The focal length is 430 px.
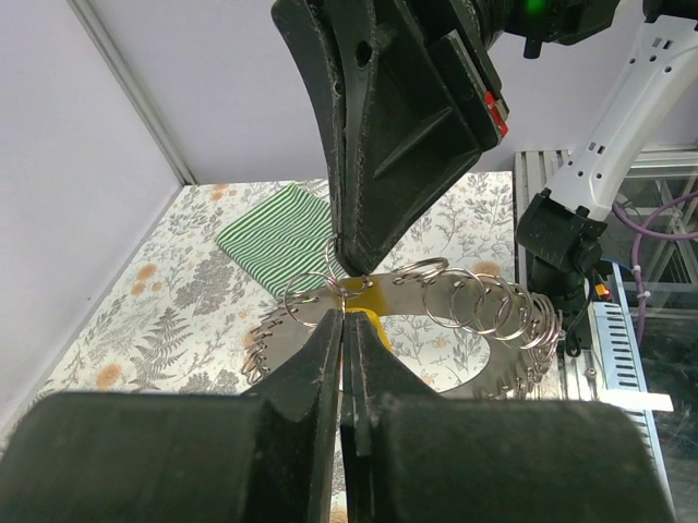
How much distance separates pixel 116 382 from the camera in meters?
0.64

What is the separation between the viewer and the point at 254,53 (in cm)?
75.4

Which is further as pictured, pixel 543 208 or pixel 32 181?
pixel 32 181

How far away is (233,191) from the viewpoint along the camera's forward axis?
91.0 centimetres

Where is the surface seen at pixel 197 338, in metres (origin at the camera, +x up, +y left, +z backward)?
(-0.111, 0.238, -0.656)

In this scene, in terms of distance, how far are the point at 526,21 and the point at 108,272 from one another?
0.82 m

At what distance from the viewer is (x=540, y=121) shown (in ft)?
2.42

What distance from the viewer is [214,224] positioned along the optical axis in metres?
0.85

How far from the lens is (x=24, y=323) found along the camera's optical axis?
0.67m

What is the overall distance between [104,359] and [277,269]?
0.31 metres

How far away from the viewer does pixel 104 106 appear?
0.80m

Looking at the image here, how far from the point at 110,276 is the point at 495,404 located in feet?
3.02

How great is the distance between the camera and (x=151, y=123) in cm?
89.6

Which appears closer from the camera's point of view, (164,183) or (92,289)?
(92,289)

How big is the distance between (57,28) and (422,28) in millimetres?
812

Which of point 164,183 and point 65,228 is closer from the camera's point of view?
point 65,228

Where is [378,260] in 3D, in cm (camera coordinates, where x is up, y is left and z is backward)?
(0.2, -1.0, -15.5)
